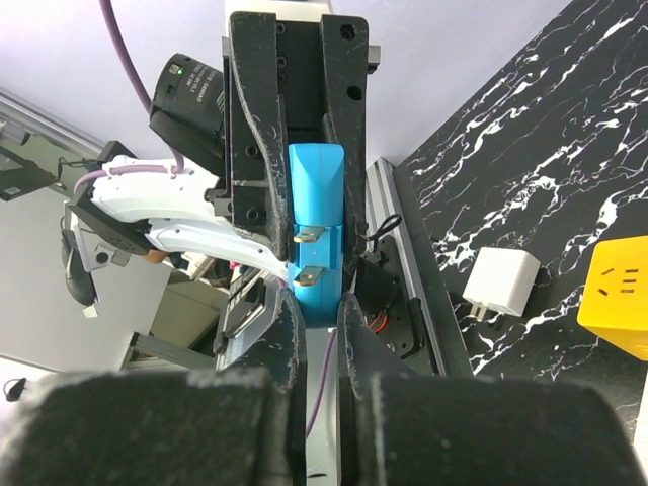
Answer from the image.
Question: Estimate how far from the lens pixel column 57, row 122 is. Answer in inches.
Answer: Roughly 27.5 inches.

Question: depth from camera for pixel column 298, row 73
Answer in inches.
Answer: That's 7.5 inches.

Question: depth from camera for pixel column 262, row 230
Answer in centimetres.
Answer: Looks like 17.0 centimetres.

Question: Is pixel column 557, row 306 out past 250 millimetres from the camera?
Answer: Yep.

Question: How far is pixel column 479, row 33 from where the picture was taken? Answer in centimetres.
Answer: Maybe 59.5 centimetres.

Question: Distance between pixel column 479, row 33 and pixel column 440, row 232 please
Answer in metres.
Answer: Approximately 0.325 metres.

